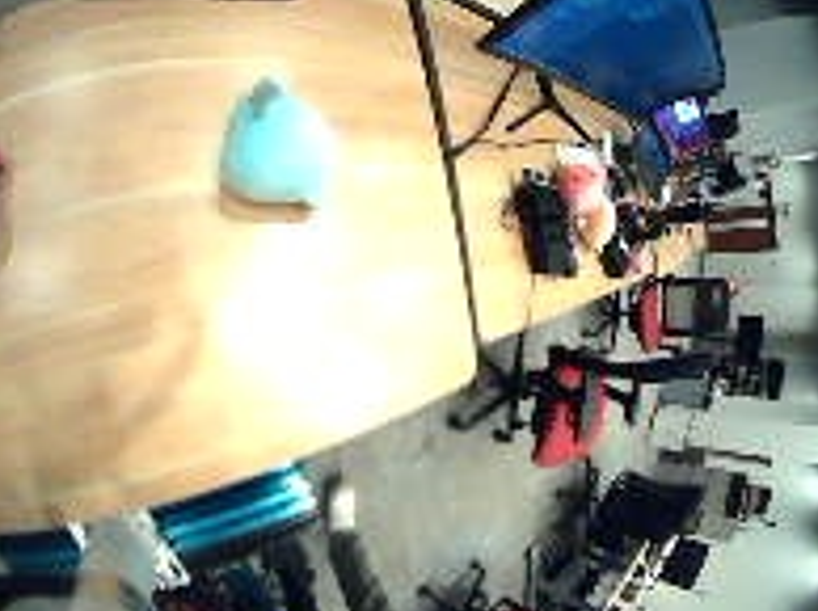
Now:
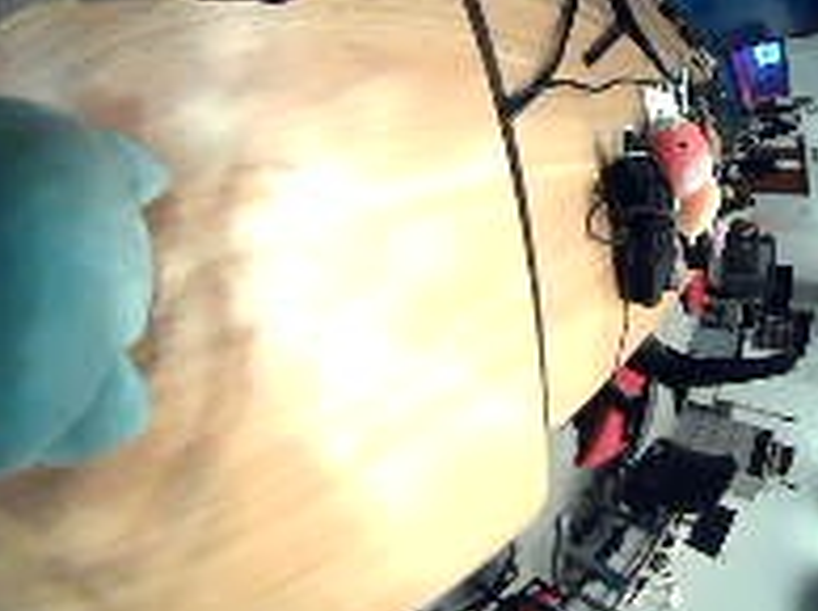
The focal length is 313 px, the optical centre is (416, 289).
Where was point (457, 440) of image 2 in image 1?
[418, 282]
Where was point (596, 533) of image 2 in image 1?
[569, 567]
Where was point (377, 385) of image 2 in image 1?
[386, 238]
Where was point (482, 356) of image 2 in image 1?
[430, 245]
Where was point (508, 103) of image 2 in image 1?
[450, 149]
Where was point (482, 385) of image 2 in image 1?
[430, 260]
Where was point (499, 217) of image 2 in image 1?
[440, 190]
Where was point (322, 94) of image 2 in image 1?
[377, 136]
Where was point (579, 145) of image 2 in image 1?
[497, 176]
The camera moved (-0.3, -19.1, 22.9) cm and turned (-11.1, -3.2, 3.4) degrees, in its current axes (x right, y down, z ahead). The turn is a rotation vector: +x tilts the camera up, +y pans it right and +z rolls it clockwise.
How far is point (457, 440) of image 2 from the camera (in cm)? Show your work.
In image 1: (418, 282)
Lens distortion: too large to triangulate
Estimated depth ≈ 19.2 cm
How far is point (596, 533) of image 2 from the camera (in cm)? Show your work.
In image 1: (569, 567)
Lens distortion: too large to triangulate
Estimated depth ≈ 218.6 cm
